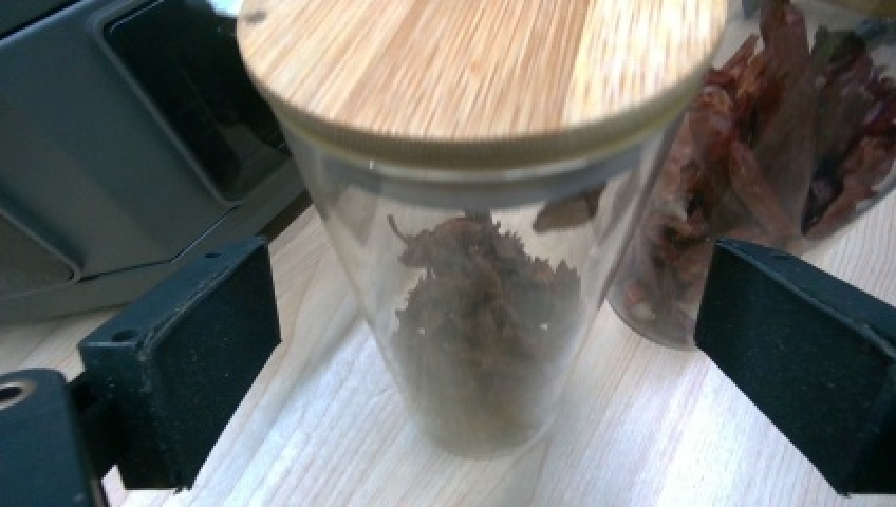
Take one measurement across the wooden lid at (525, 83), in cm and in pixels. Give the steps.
True span ≈ 5.1 cm
Edge pixels: (256, 83), (696, 83)
Span in the image = 696 - 256 = 440 px
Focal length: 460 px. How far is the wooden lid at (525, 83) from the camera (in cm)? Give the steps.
Depth = focal length × true span / span in the image = 460 × 5.1 / 440 = 5.3 cm
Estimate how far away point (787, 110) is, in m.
0.105
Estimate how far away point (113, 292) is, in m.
0.195
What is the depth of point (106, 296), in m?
0.196
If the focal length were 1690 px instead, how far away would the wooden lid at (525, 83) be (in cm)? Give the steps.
Depth = focal length × true span / span in the image = 1690 × 5.1 / 440 = 19.6 cm
